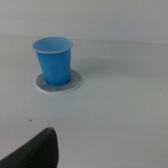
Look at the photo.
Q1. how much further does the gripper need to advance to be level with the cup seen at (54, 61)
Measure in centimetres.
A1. About 26.4 centimetres

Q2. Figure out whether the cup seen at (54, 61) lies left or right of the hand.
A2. Left

